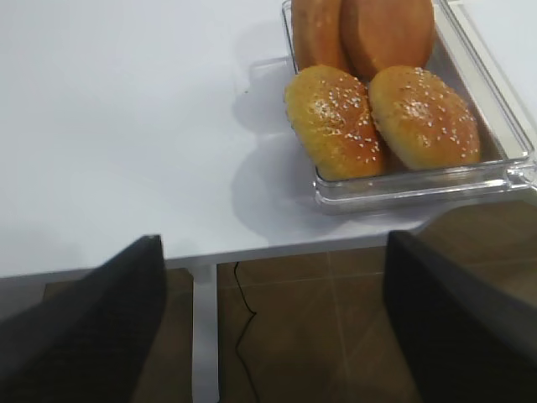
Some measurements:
the smooth brown bun seen at (424,121) L/R of the fingertips = right
TCP approach distance the smooth brown bun seen at (424,121) = 14.5 centimetres
required vertical TCP shift to the smooth brown bun seen at (424,121), wrist frame = up: 1.3 centimetres
